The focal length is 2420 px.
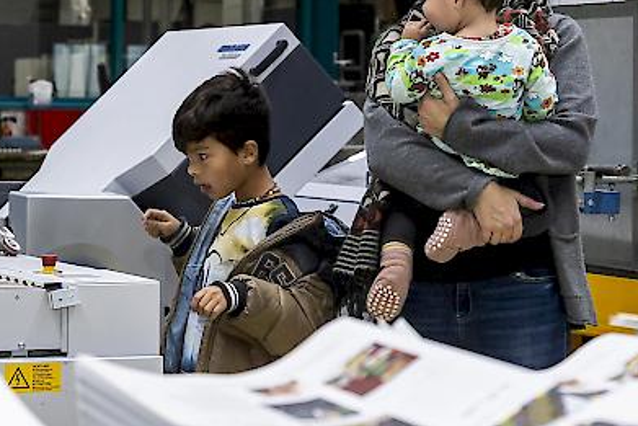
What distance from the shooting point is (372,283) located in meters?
3.50

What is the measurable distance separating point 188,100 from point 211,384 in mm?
2896

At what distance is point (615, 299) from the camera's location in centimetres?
578

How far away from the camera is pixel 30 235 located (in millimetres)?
5156

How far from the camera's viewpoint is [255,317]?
3818 mm

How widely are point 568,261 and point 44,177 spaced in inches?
97.1

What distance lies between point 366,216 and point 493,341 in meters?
0.38

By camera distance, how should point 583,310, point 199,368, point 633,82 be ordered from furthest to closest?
point 633,82 > point 199,368 > point 583,310

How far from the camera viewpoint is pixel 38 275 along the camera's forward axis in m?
3.55

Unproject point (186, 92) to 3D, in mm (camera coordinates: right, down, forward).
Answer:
(-310, -283, 5660)

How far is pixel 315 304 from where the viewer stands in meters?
3.98

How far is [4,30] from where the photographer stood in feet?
56.6

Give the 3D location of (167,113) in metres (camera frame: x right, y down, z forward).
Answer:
(-0.35, -0.23, 5.58)

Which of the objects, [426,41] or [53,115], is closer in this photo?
[426,41]

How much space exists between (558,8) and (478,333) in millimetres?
2910

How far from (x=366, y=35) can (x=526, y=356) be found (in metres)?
15.6

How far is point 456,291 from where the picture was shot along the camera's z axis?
3389mm

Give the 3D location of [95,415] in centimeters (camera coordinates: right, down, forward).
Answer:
(-14, 13, 152)

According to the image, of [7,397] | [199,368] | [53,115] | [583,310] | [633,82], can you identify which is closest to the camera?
[7,397]

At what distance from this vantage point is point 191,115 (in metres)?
4.44

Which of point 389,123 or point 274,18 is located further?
point 274,18

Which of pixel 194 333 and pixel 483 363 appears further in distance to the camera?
pixel 194 333

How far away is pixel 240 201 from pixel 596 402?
2842 mm
